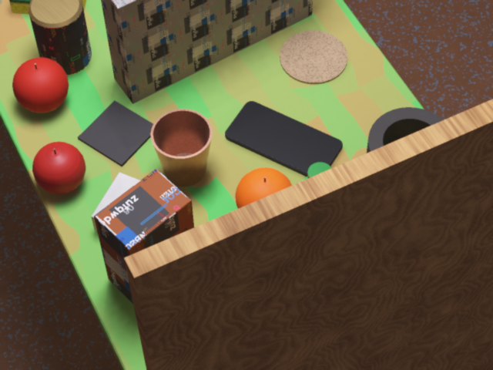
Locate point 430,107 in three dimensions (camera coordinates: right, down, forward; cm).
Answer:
(42.2, -17.8, 269.3)

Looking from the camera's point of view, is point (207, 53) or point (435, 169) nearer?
point (435, 169)

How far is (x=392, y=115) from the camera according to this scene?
156.5 centimetres

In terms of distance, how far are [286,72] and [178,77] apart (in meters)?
0.15

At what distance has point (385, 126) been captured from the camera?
5.102 ft

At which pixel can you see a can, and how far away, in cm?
[62,33], 159.5 cm

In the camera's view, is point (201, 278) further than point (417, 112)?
No

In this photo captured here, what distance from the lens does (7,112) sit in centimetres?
163.8

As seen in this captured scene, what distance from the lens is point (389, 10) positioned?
2861mm

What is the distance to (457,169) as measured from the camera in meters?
1.03

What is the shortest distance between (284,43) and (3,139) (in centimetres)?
114.4

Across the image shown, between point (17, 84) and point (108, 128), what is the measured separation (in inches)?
5.35

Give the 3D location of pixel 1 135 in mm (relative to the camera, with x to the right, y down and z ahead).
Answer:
(-558, -113, 2667)

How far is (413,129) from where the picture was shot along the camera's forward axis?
62.18 inches

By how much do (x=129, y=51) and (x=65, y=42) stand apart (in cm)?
11.1

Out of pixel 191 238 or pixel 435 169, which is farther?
pixel 435 169

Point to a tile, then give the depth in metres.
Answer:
(117, 133), 1.608 metres

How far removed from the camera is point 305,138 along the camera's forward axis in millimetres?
1595

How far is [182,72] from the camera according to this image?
5.423ft
